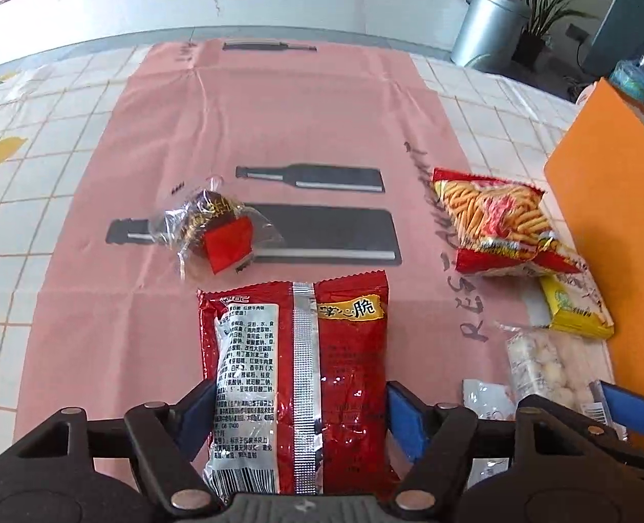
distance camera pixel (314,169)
26.1 cm
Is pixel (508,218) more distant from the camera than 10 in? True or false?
false
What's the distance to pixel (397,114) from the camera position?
32.1 cm
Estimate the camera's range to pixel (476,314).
21.3 cm
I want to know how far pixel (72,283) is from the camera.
18.5 cm
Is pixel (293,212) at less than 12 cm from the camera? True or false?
false
